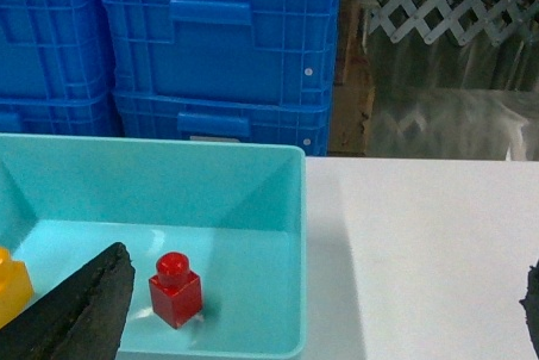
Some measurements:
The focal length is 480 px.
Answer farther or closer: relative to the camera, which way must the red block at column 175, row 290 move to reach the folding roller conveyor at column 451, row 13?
Farther
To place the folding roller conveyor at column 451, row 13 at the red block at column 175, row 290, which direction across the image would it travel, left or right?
Left
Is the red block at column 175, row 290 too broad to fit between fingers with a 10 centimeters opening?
No
